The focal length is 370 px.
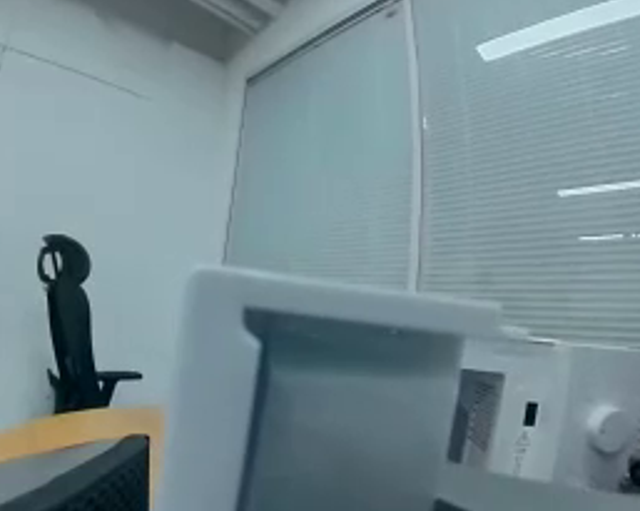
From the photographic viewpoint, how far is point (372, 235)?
138.1 cm

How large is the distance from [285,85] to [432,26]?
0.828 meters

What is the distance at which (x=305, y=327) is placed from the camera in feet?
0.206

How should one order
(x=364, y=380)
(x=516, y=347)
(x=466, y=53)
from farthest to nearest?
(x=466, y=53)
(x=516, y=347)
(x=364, y=380)

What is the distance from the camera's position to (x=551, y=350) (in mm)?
345

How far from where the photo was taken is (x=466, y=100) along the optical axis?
1.226 meters

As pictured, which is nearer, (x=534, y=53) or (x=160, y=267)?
(x=534, y=53)

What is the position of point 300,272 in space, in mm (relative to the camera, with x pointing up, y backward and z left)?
(-72, -1572, 80)

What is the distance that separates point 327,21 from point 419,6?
0.518m

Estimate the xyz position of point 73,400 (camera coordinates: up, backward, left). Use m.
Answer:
(-0.456, -0.941, 0.727)

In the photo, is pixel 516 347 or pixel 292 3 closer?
pixel 516 347

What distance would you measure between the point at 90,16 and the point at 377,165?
1.847 m

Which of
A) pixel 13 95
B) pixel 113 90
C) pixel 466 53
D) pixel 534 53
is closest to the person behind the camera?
pixel 534 53

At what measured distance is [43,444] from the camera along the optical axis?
0.383 metres

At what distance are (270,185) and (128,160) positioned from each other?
79.3 centimetres

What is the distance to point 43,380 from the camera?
4.628ft

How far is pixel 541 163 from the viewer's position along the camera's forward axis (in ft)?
3.435

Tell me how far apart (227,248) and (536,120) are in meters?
1.480

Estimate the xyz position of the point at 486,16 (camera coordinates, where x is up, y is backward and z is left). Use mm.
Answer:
(822, -1207, -624)

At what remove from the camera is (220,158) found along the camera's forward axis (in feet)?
7.104

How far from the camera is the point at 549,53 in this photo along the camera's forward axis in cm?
105.5

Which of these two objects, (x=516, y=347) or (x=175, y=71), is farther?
(x=175, y=71)

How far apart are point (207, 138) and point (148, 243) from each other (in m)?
0.778
